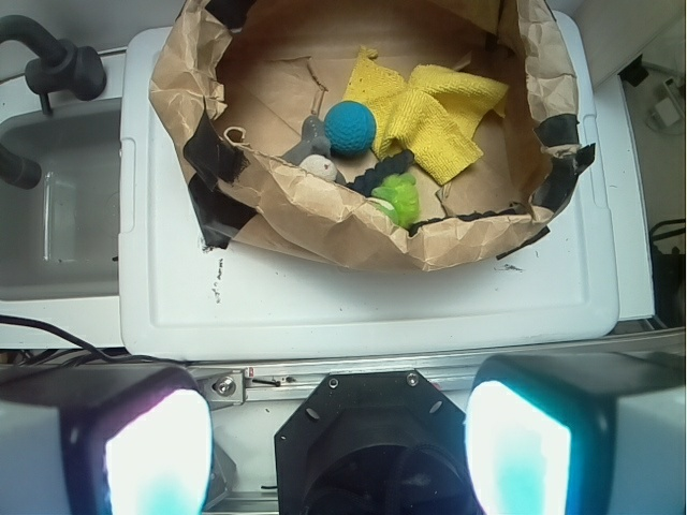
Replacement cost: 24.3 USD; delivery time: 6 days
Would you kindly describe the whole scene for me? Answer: An open brown paper container patched with black tape holds a few small items, including a yellow cloth, a textured blue ball and a bright green object. It rests on a white surface beside a grey sink with a dark faucet. Two glowing gripper fingers and some metal and black hardware are visible along the bottom.
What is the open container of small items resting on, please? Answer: A flat white lid or board
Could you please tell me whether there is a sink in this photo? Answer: Yes, there is a grey sink on the left side.
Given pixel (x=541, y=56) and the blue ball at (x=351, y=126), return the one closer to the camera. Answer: pixel (x=541, y=56)
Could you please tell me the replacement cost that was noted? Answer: 24.3 USD
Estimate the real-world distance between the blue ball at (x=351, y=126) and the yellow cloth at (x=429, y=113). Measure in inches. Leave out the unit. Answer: 2.5
